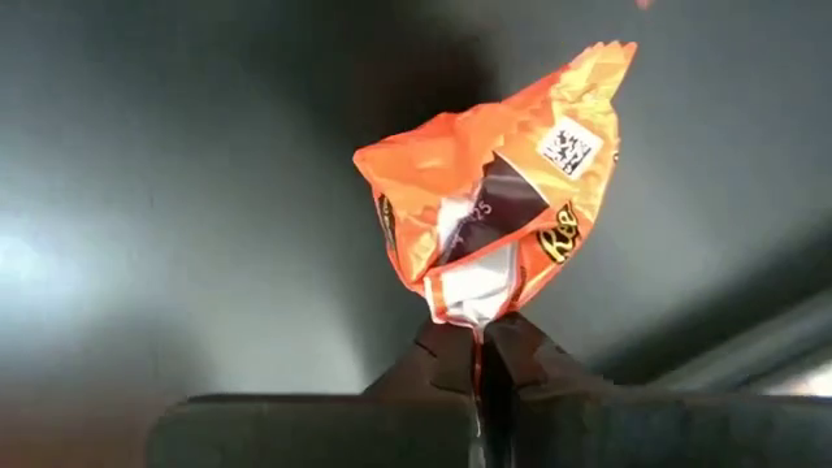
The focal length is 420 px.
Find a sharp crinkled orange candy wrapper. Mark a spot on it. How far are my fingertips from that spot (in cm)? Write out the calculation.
Where the fingertips would meet: at (462, 307), depth ≈ 10.9 cm
Sharp crinkled orange candy wrapper: at (489, 180), depth ≈ 8.2 cm
Ahead = object depth − fingertip depth = 8.2 − 10.9 = -2.7 cm
Right of the fingertips ≈ 0.3 cm
Down from the fingertips ≈ -2.9 cm
Distance = √(ahead² + right² + down²) = √((-2.7)² + 0.3² + (-2.9)²) = 4.0 cm
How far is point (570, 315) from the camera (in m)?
0.16
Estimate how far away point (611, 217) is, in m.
0.13
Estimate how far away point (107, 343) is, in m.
0.12
